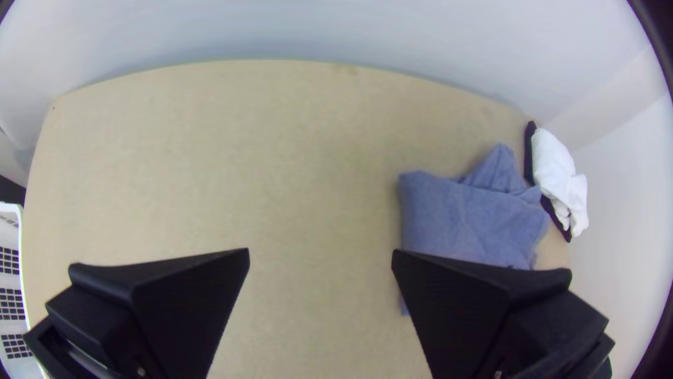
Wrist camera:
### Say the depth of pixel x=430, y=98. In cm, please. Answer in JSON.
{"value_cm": 35.8}

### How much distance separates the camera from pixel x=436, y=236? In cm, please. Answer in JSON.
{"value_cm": 25.8}

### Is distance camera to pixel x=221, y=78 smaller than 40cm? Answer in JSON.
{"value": true}

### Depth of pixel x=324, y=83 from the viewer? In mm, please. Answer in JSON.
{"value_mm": 322}

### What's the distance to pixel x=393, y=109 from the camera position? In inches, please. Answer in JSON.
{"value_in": 13.1}

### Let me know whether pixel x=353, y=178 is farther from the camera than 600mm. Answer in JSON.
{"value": false}

